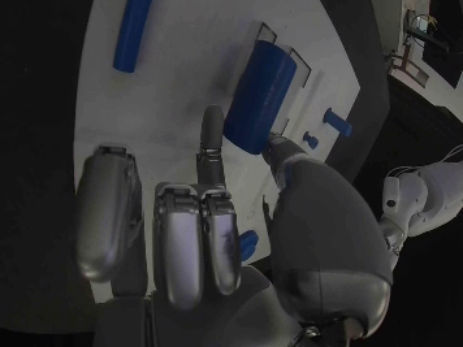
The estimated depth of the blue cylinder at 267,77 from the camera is 10.6 centimetres.
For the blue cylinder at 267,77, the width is 3.1 centimetres.
